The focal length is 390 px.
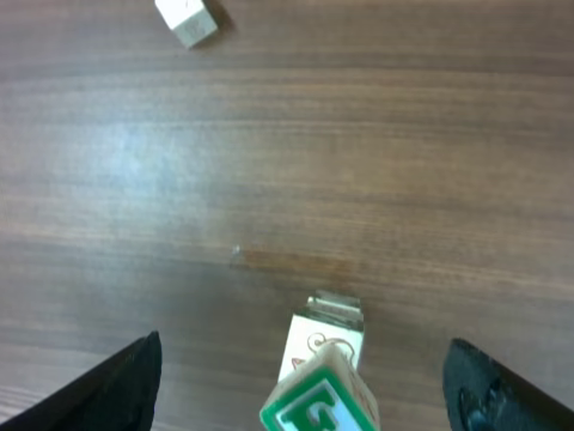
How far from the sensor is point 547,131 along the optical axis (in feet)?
0.855

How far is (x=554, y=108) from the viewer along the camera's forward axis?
0.261 meters

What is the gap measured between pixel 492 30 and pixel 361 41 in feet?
0.311

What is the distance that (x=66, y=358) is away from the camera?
31.4 centimetres

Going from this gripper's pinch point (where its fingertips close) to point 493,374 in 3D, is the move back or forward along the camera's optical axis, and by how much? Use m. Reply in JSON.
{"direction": "back", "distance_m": 0.023}

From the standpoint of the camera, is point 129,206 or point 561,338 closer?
point 561,338

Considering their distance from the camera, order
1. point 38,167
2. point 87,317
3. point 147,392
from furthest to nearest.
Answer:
point 38,167
point 87,317
point 147,392

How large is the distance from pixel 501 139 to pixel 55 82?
37.0 cm

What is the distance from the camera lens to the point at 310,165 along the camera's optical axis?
0.958 ft

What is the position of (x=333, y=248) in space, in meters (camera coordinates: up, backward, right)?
(-0.024, -0.282, 0.034)

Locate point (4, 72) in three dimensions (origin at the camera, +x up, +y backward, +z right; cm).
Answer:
(13.0, -35.9, -25.7)

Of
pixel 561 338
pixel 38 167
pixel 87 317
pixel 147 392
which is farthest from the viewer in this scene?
pixel 38 167

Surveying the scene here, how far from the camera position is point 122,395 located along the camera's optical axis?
7.7cm

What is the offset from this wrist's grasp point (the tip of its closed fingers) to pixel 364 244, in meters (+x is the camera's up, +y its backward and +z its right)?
(0.014, -0.183, 0.052)

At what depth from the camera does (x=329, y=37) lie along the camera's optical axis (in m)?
0.301

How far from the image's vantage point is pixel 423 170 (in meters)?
0.275

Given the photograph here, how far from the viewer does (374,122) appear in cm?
28.6

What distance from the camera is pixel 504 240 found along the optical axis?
0.848 feet

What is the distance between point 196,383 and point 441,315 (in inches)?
7.26

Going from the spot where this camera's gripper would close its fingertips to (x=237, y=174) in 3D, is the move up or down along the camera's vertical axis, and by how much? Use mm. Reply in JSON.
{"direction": "up", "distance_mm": 67}

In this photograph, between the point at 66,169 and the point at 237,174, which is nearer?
the point at 237,174

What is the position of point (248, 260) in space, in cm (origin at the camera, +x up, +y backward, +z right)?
(-3.4, -29.3, -2.9)

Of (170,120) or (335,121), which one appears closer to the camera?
(335,121)

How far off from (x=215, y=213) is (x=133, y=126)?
4.14 inches

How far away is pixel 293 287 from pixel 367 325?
5.9 cm

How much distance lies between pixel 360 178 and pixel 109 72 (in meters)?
0.234

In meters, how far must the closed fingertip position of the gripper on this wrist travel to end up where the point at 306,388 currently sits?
0.037
